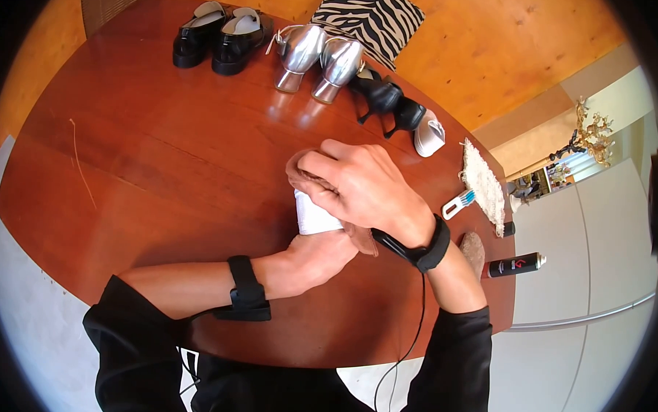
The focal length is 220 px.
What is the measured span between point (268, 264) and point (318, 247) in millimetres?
56

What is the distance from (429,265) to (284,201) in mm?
214

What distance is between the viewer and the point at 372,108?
0.384m

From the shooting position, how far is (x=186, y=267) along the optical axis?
0.185m

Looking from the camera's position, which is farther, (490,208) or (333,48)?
(490,208)

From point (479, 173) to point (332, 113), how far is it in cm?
55.2

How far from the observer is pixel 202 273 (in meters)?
0.186

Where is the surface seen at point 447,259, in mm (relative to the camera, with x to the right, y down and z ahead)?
(128, 57, 212)

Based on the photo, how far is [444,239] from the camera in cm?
20.2

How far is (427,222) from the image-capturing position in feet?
0.665

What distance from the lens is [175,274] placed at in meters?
0.176

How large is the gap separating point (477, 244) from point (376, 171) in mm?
469

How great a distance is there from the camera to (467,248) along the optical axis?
46.7 centimetres

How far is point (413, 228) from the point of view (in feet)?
0.648

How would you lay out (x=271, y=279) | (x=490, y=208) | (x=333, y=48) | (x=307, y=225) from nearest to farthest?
(x=271, y=279) < (x=307, y=225) < (x=333, y=48) < (x=490, y=208)

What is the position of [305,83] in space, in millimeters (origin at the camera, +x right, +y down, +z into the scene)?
(-48, -251, 410)

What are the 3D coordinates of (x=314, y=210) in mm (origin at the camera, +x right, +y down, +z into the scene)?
(-16, 5, 244)

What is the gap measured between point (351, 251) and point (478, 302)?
7.29 inches

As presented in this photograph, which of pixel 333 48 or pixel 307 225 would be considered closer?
pixel 307 225

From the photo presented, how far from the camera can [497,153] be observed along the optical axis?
4.190ft

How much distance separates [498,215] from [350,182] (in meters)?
0.742

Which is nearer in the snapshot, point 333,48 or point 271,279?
point 271,279

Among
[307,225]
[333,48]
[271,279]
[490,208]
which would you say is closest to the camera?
[271,279]
